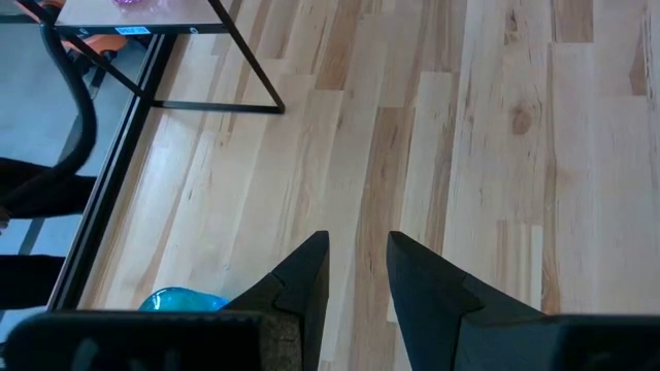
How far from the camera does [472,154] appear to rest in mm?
348

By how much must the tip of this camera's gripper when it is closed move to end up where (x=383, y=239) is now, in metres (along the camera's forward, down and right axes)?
(0.233, 0.033, 0.042)

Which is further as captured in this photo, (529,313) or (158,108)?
(158,108)

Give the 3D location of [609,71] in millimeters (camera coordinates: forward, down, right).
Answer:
(342, -121, 288)

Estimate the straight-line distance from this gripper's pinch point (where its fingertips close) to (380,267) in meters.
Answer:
0.24

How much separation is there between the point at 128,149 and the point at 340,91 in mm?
294

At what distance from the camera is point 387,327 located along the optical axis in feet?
1.04

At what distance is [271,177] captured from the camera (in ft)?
1.29

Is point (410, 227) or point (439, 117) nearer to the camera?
point (410, 227)

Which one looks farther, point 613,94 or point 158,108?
point 158,108

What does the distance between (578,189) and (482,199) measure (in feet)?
0.29

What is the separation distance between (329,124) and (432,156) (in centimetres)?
12.5

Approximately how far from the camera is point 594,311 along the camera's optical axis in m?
0.28

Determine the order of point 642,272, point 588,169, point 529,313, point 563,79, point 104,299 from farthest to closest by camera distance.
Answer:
point 104,299 → point 563,79 → point 588,169 → point 642,272 → point 529,313

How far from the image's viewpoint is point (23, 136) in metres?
1.76

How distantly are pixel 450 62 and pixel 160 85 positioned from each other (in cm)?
39.5

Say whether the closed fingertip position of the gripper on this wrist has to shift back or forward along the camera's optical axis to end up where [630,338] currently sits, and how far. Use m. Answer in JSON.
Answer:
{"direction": "back", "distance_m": 0.074}

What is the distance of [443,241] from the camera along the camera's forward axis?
328 millimetres

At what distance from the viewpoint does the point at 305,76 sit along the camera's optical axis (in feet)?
1.40

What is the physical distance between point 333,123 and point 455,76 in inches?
5.84

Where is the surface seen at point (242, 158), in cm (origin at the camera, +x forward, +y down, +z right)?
(40.9, -3.7, -10.9)

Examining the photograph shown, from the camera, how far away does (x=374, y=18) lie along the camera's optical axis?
1.408ft

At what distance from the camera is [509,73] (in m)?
0.37

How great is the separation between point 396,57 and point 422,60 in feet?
0.10

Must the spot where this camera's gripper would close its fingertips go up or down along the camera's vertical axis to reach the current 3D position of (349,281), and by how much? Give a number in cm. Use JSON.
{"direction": "down", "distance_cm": 7.5}

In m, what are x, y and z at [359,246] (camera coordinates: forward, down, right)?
(0.345, 0.060, 0.028)

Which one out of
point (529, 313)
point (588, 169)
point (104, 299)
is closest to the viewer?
point (529, 313)
